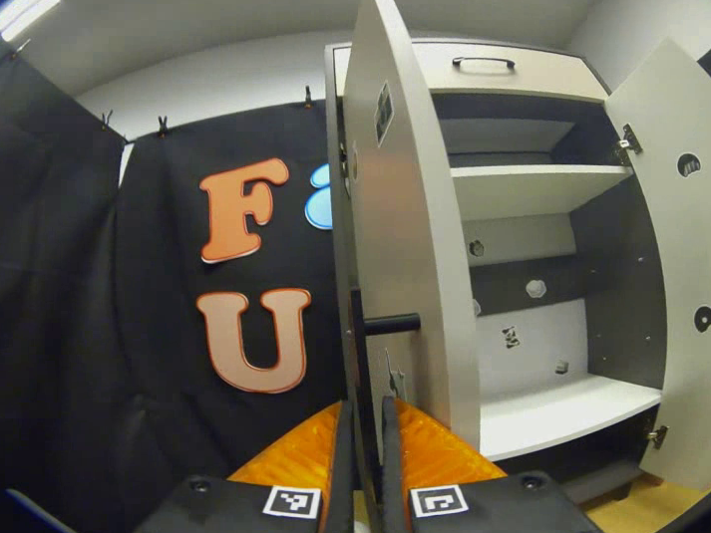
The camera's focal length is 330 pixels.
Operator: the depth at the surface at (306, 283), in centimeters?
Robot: 57.5 cm
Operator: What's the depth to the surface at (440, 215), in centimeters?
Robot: 9.5 cm
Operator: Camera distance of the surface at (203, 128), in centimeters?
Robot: 59.4 cm
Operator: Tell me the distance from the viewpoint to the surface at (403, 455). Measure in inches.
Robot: 3.2 in
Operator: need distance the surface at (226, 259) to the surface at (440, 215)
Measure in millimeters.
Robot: 563 mm
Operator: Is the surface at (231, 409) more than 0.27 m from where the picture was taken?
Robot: yes
